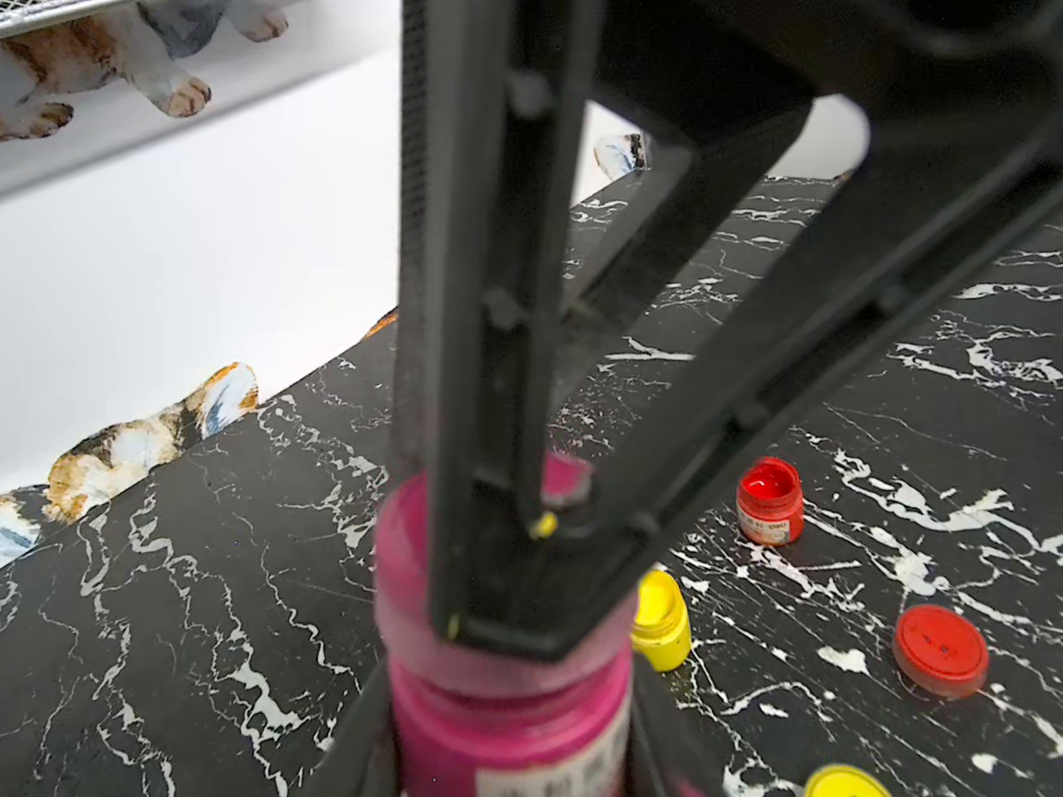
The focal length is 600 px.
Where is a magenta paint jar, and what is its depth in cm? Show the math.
Position in the image: (514, 742)
Opposite edges: (388, 668), (631, 684)
Apparent size = sqrt((631 - 388)**2 + (684 - 668)**2) = 244 px
Real size ~ 3.0 cm
Distance = focal length * real size / apparent size = 600 * 3.0 / 244 = 7.4 cm
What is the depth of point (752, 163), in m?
0.094
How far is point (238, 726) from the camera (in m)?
0.314
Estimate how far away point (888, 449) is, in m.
0.357
